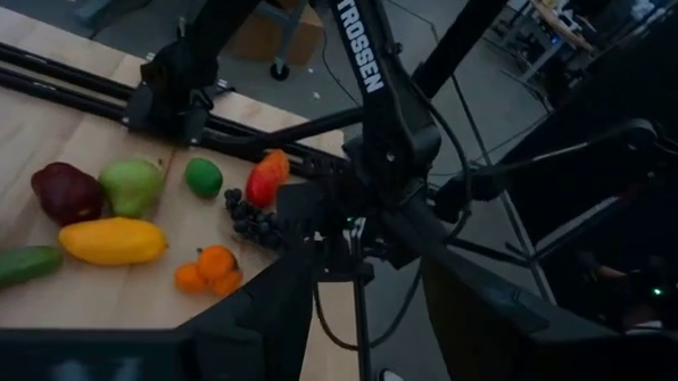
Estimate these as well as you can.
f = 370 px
**Question:** Of the spot at pixel <369, 52> and the spot at pixel <595, 54>, which lies nearer to the camera? Answer in a sentence.
**Answer:** The spot at pixel <369, 52> is closest.

**Question:** Depth-wise, which is further back, the spot at pixel <236, 22> or the spot at pixel <212, 239>? Answer in a sentence.
**Answer:** The spot at pixel <212, 239>, it's more distant.

**Question:** From this vantage point, how far off is the spot at pixel <379, 224>? Answer in a sentence.
**Answer:** Its depth is about 15.9 inches.

**Question:** Is the spot at pixel <660, 207> more in the foreground than the spot at pixel <64, 279>?
**Answer:** no

